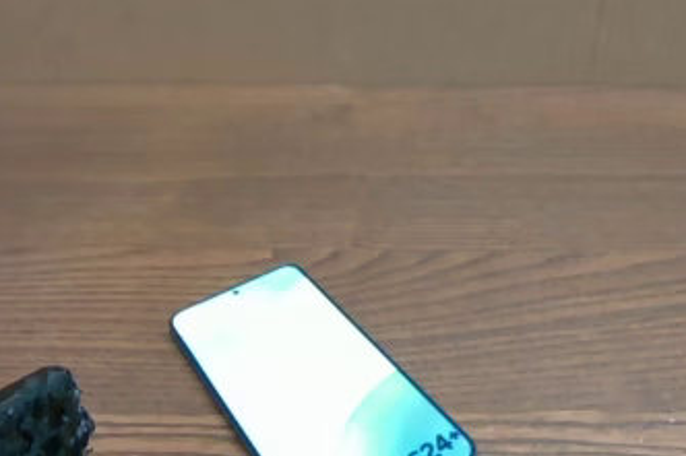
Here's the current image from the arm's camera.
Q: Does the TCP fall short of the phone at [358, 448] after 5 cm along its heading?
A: Yes
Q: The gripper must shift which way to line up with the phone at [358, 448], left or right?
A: Left
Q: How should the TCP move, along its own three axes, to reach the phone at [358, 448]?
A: 2.1 cm left, 14.9 cm down, 12.2 cm forward
